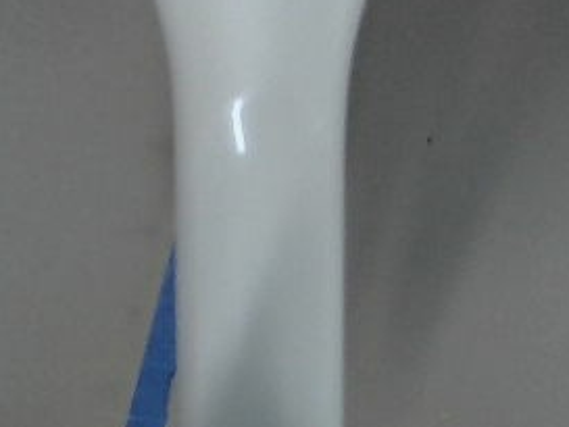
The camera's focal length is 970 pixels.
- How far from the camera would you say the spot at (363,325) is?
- The camera is 23.4 centimetres from the spot at (363,325).
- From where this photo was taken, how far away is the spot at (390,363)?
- It's 24.1 centimetres away.
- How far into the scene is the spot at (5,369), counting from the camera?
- The depth is 21.8 centimetres.
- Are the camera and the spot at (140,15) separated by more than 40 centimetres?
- no
